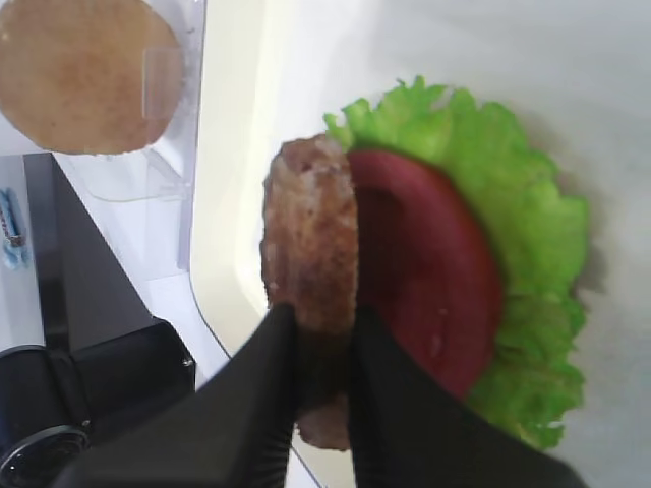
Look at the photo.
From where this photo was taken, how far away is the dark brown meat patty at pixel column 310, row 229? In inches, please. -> It's about 4 in away.
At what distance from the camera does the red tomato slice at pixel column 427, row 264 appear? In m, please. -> Depth: 0.13 m.
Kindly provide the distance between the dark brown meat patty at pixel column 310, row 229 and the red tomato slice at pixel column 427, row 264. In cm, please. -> I get 4 cm.
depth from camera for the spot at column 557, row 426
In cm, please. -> That's 12 cm.
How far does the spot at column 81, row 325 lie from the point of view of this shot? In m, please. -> That's 0.79 m.
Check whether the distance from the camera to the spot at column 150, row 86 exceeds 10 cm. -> Yes
